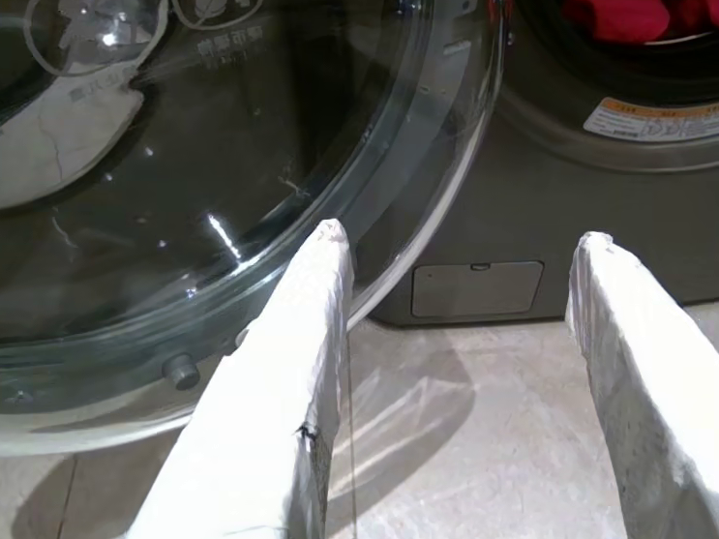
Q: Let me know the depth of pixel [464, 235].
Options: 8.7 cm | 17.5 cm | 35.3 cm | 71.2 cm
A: 71.2 cm
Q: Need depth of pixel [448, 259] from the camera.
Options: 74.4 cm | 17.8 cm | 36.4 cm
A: 74.4 cm
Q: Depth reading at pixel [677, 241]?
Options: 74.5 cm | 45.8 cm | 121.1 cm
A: 74.5 cm
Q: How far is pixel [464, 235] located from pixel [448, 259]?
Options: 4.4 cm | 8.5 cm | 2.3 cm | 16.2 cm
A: 4.4 cm
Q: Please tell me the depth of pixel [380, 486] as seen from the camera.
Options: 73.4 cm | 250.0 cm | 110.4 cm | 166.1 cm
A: 73.4 cm
